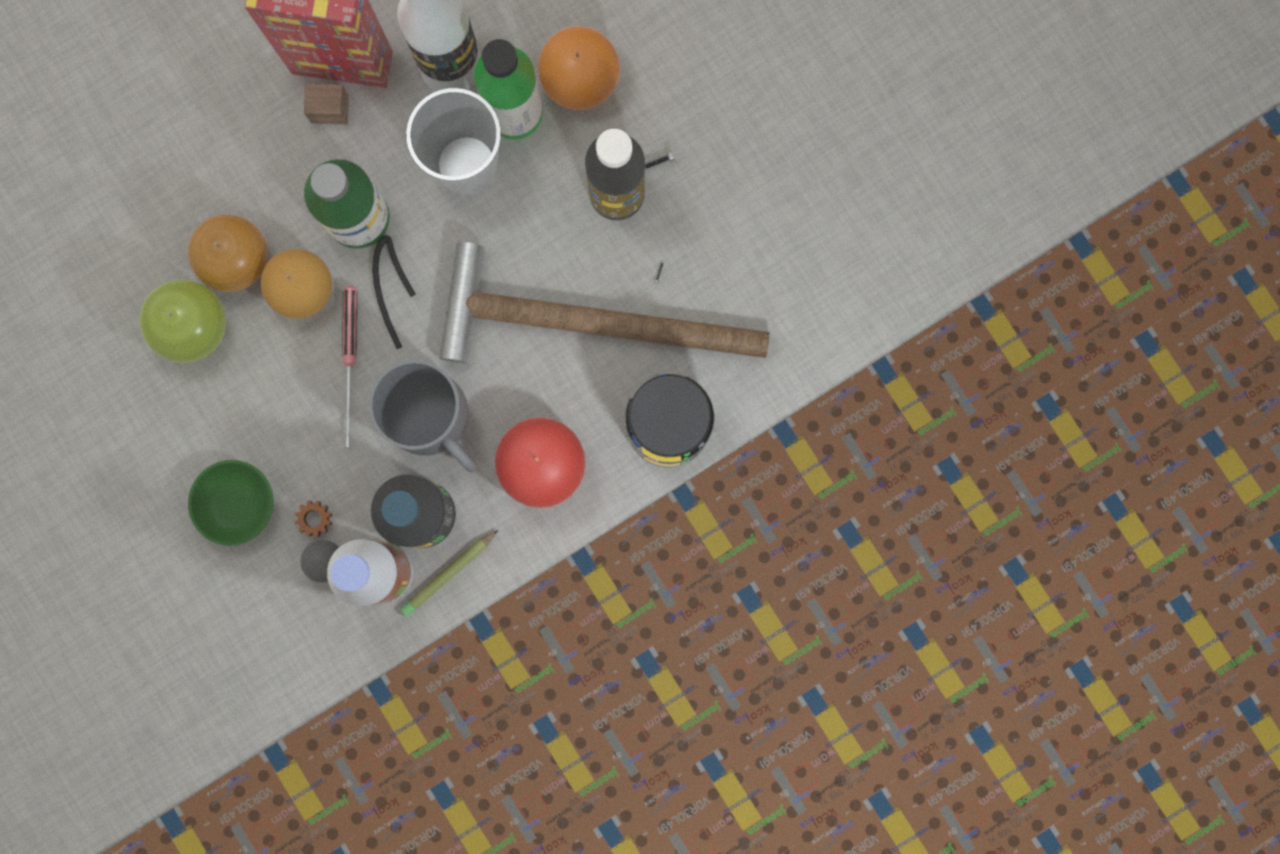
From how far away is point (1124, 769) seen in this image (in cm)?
204.7

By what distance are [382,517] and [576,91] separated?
0.428m

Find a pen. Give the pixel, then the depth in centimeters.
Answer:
(447,574), 144.6 centimeters

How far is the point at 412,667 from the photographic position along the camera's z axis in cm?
205.9

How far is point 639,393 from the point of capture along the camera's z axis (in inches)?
53.82

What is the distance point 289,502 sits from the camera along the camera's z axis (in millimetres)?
1463

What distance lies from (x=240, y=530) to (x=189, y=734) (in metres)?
0.193

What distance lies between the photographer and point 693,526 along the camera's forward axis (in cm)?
207.5

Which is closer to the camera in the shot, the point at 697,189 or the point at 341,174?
the point at 341,174

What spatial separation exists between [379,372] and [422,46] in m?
0.306

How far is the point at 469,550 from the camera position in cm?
144.9

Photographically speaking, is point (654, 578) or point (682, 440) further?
point (654, 578)

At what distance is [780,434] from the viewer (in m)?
2.086

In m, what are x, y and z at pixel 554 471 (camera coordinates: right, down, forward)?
(-0.076, 0.040, 1.392)

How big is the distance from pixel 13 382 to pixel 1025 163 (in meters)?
0.978

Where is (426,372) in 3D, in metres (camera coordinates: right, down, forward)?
(-0.199, -0.051, 1.463)

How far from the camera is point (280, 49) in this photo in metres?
1.423

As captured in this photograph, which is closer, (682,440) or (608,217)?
(682,440)

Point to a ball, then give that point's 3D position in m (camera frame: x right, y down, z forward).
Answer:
[317,559], at (-0.292, 0.120, 1.419)
